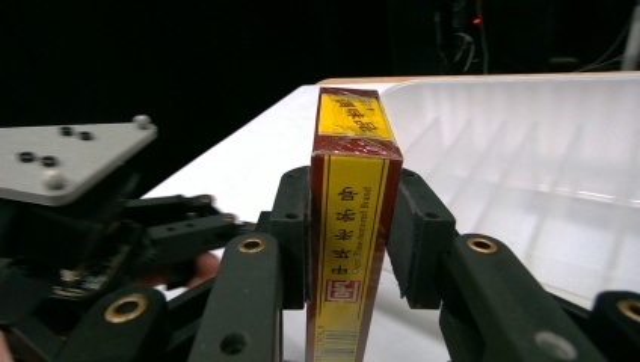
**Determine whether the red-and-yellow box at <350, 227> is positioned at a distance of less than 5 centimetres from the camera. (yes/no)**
No

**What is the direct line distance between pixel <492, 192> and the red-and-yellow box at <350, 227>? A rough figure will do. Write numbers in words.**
Twenty centimetres

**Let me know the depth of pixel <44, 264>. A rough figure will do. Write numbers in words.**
Thirteen centimetres

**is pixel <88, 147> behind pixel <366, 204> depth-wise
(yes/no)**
Yes

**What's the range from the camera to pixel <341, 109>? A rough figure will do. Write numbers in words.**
Eleven centimetres

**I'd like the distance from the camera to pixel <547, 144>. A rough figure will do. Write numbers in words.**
Twenty-four centimetres

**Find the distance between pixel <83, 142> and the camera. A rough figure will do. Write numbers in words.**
Fourteen centimetres

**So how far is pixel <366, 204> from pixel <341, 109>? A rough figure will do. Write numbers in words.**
Four centimetres

